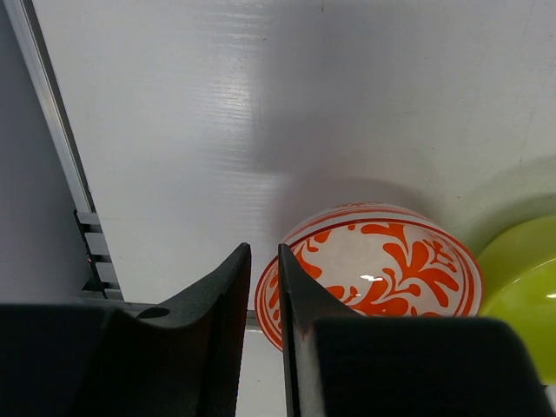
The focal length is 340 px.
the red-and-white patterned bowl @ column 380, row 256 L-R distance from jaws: Right by 6.9 cm.
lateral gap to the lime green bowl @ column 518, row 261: Right by 12.1 cm.
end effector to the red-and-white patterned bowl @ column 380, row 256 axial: 3.0 cm.
